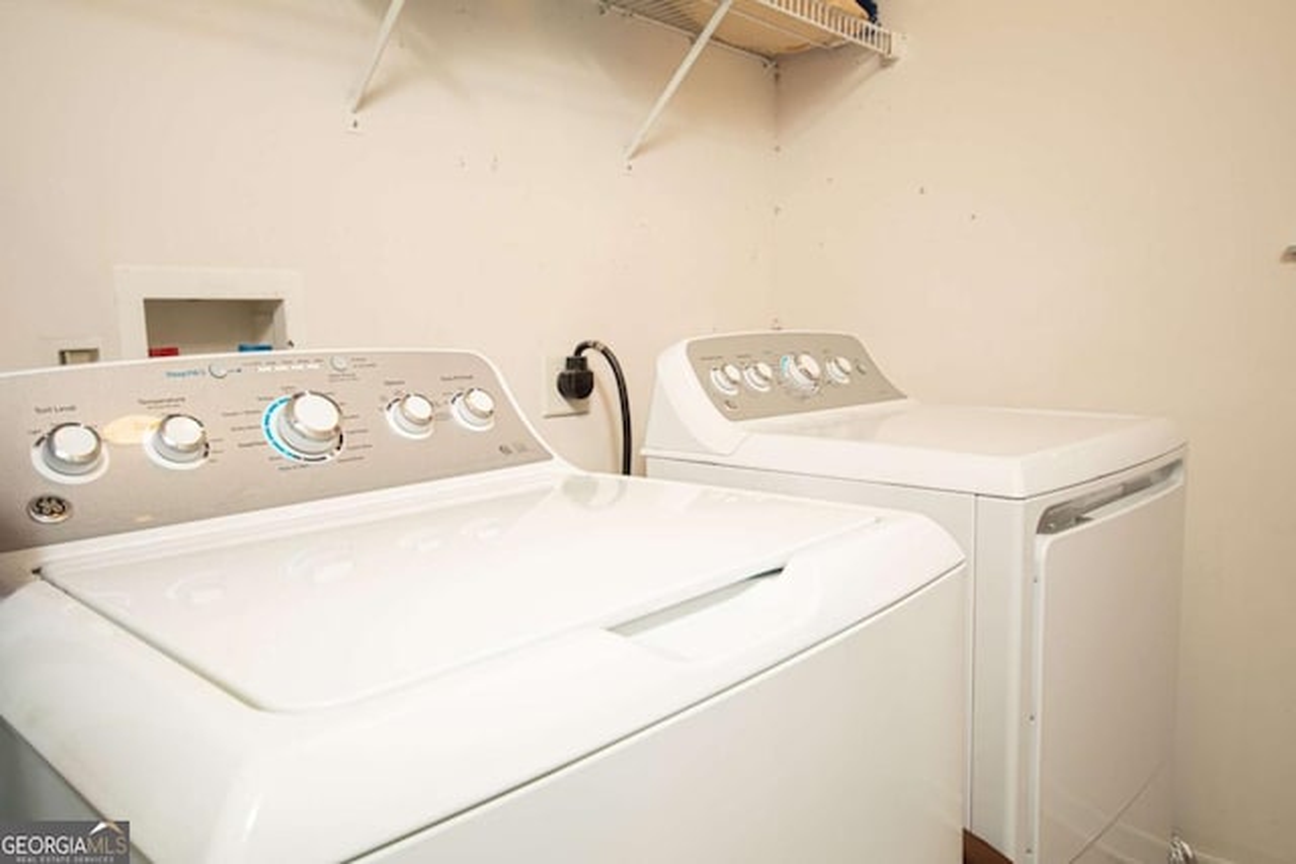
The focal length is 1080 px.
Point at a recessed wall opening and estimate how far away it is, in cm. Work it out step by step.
Position in the image: (205, 310)
Edges: (118, 310), (298, 306)
Apparent size = sqrt((298 - 118)**2 + (310 - 306)**2) = 180 px
True size ~ 26.0 cm
Depth = focal length * true size / apparent size = 1080 * 26.0 / 180 = 156.0 cm
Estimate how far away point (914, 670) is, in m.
1.120
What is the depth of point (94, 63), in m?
1.435
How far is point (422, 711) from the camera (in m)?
0.814
